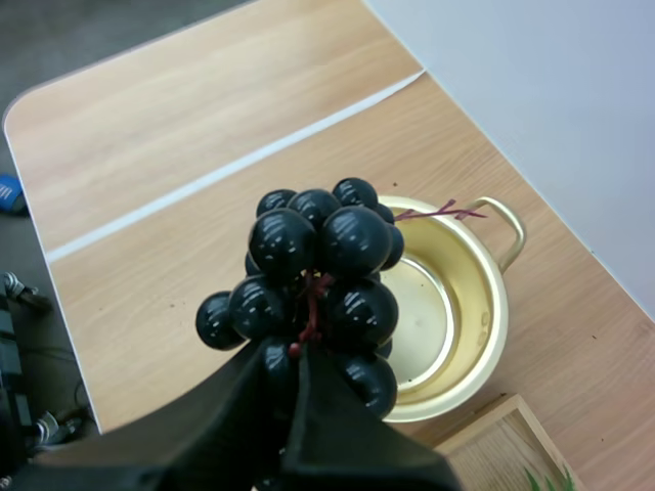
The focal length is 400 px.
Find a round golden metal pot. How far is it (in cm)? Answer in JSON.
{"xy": [431, 337], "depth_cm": 29.9}
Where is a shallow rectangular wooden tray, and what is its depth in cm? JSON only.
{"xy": [489, 450], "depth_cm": 30.2}
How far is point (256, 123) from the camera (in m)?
0.440
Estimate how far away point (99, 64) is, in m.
0.479
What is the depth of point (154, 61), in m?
0.480
